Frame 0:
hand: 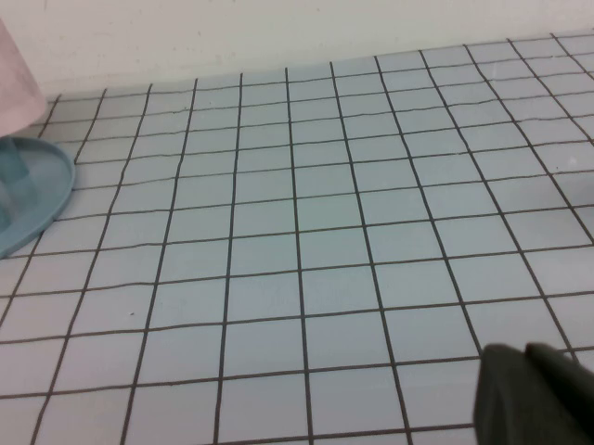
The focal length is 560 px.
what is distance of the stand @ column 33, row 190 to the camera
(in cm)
approx. 44.3 centimetres
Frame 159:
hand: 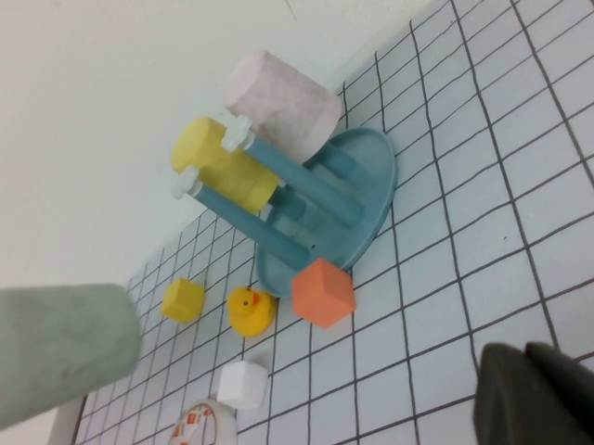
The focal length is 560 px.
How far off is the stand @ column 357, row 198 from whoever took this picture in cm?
approx. 48.0 centimetres
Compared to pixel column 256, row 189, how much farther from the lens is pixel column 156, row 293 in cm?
approx. 24.4 centimetres
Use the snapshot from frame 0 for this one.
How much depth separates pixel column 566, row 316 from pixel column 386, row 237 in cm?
approx. 6.0 centimetres
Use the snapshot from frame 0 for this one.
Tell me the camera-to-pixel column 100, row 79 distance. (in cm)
approx. 56.8 centimetres
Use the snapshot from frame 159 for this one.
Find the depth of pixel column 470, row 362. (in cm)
approx. 32.4 centimetres
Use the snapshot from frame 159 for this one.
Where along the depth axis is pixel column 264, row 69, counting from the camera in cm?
approx. 43.8 centimetres
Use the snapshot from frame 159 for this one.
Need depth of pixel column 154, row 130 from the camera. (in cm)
approx. 64.5 centimetres
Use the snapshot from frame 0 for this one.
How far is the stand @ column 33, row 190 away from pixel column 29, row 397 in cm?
approx. 19.3 centimetres
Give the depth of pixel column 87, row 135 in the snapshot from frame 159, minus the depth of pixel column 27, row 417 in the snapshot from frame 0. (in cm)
35.0 centimetres
